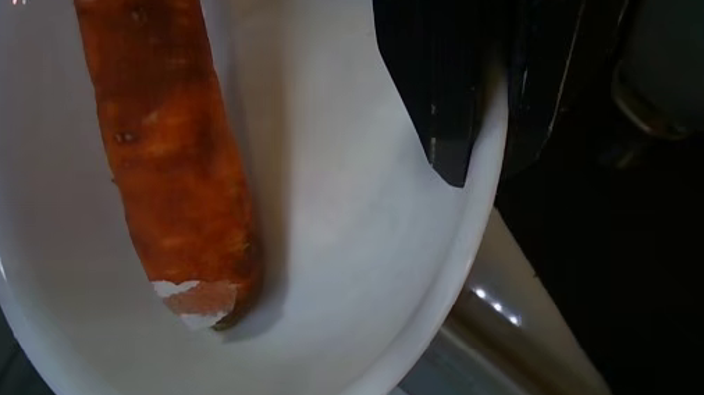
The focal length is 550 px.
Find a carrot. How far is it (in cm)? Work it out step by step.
Pixel: (160, 113)
Opposite edges: (99, 125), (220, 93)
Apparent size = sqrt((220 - 99)**2 + (125 - 93)**2) = 125 px
Real size ~ 2.9 cm
Depth = focal length * real size / apparent size = 550 * 2.9 / 125 = 12.8 cm
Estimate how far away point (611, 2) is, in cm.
6.3
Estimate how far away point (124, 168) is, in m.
0.130
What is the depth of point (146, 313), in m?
0.149
